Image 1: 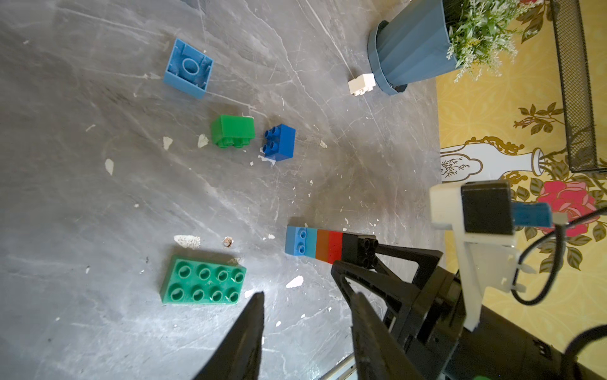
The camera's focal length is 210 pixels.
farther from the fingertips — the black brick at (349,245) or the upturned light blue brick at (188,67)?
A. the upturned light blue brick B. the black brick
A. the upturned light blue brick
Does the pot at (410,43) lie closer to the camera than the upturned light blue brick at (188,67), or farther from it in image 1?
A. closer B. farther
B. farther
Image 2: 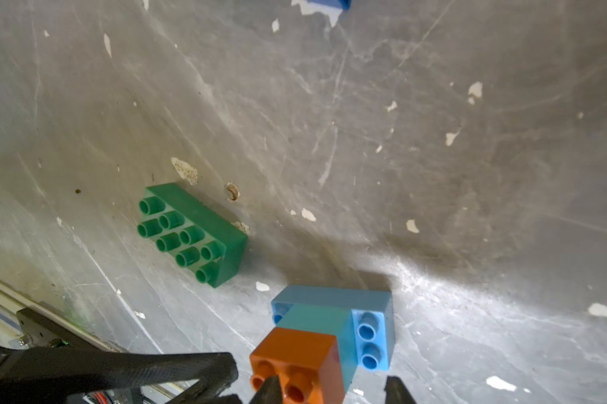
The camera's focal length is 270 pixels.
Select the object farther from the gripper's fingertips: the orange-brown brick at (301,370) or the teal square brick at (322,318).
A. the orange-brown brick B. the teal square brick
B. the teal square brick
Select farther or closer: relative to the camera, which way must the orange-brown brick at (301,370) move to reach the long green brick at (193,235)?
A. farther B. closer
A. farther
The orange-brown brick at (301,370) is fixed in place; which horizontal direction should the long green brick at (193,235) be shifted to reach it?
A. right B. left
A. right
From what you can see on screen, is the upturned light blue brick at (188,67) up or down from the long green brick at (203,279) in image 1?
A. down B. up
B. up
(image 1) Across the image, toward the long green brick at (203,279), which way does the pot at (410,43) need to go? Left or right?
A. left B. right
A. left
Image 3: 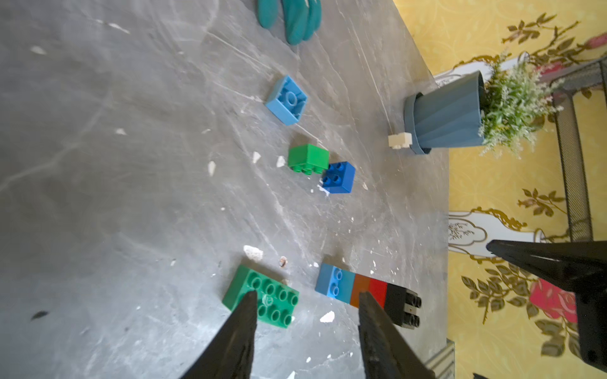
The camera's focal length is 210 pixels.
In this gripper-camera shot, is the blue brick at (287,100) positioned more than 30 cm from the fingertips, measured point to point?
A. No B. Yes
A. No
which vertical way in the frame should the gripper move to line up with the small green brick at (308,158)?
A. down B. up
B. up
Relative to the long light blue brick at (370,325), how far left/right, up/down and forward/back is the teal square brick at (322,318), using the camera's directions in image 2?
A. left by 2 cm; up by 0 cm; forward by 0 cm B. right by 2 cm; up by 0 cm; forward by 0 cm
A. left by 2 cm; up by 0 cm; forward by 0 cm
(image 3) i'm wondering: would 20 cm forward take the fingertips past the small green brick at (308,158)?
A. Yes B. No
A. Yes
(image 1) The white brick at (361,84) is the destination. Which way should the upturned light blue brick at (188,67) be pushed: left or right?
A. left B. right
B. right
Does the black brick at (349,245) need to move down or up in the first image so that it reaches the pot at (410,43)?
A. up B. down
A. up
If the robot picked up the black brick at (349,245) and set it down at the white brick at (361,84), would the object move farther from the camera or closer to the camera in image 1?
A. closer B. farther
B. farther
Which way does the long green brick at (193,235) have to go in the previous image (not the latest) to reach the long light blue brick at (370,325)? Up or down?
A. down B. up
A. down
